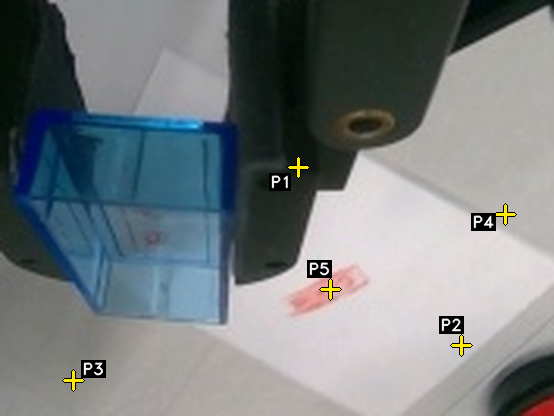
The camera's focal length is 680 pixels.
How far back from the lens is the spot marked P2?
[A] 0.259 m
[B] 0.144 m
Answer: [A] 0.259 m
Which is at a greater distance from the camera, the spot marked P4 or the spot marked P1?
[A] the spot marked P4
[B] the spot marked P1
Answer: [A] the spot marked P4
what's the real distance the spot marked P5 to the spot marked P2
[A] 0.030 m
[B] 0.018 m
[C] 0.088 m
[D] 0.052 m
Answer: [D] 0.052 m
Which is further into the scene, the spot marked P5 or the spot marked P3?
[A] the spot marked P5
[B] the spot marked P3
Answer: [B] the spot marked P3
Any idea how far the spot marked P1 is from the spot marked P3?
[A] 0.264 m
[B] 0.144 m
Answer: [A] 0.264 m
